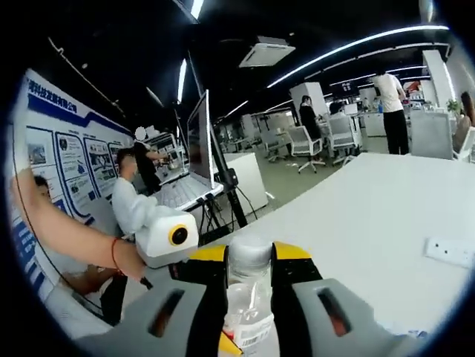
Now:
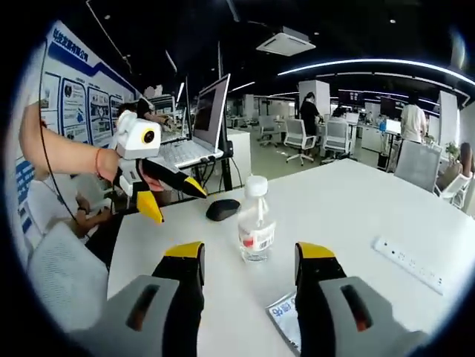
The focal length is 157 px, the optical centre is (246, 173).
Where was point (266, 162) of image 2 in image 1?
[278, 177]
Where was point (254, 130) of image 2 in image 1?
[259, 148]
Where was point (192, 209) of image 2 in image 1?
hidden
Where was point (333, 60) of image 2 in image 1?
[316, 57]
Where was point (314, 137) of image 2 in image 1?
[320, 140]
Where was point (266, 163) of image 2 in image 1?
[279, 178]
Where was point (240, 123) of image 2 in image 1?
[244, 145]
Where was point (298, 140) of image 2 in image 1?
[305, 148]
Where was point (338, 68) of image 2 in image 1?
[323, 64]
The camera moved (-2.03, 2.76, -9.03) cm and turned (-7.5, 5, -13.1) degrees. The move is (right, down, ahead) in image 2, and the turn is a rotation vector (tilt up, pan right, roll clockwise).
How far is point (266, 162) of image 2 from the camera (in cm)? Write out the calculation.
In image 1: (278, 177)
Lens distortion: small
Without the rotation = (278, 177) rotated by (7.5, -5, 13.1) degrees = (265, 162)
Parallax in x = 265 - 266 = -1 px, too small to triangulate
Depth by eye ≈ 311.6 cm
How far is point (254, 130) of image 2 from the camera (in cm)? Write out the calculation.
In image 1: (259, 148)
Lens distortion: small
Without the rotation = (259, 148) rotated by (7.5, -5, 13.1) degrees = (253, 129)
Parallax in x = 253 - 254 = -1 px, too small to triangulate
Depth by eye ≈ 515.8 cm
